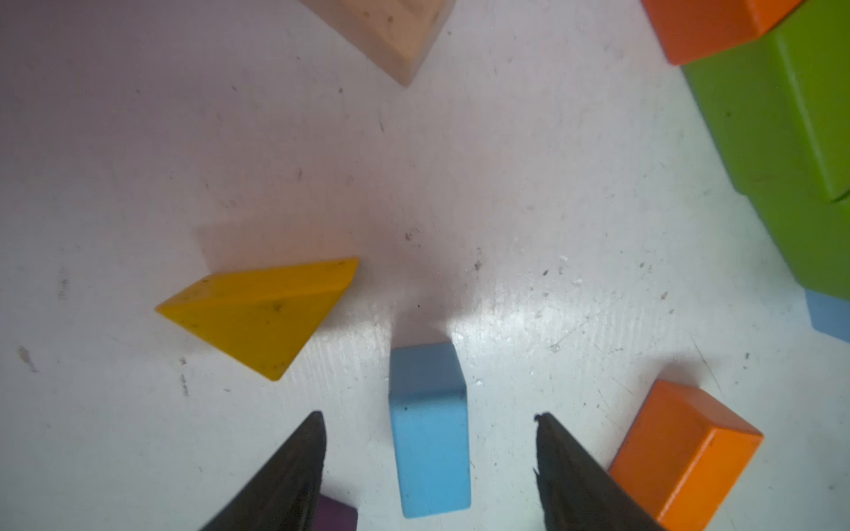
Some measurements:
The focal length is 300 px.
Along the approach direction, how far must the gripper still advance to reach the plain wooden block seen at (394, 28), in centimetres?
2.8 cm or so.

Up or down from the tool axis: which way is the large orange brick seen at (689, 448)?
For pointing at the large orange brick seen at (689, 448), the required vertical shift in the gripper's frame is down.

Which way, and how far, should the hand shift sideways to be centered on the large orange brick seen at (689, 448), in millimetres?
Roughly 115 mm right for the large orange brick seen at (689, 448).

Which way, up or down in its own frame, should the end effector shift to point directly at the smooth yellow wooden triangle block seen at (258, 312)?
To aim directly at the smooth yellow wooden triangle block seen at (258, 312), the end effector must shift, in its own frame, up.

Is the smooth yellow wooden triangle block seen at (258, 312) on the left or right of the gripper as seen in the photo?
Pretty sure it's left.

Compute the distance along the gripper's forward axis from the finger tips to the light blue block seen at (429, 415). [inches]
0.4 in from the fingertips.

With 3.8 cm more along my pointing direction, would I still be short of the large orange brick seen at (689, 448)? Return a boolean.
False

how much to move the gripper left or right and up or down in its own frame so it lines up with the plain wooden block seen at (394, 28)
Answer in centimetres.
The in-plane displacement from the gripper axis to the plain wooden block seen at (394, 28) amounts to 0.8 cm left and 10.3 cm up.

